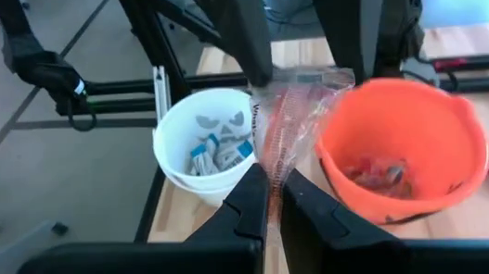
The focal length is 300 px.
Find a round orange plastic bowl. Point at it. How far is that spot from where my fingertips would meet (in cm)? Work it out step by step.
Where the fingertips would meet: pixel (278, 182), depth: about 10.9 cm
Round orange plastic bowl: pixel (403, 146), depth: about 39.6 cm
Forward = object depth - fingertip depth = 39.6 - 10.9 = 28.7 cm
Right of the fingertips: about 19.2 cm
Down from the fingertips: about 0.3 cm
Distance = sqrt(forward^2 + right^2 + down^2) = sqrt(28.7^2 + 19.2^2 + 0.3^2) = 34.5 cm
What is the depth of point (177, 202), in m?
0.459
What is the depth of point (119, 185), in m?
1.540
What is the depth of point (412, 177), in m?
0.390
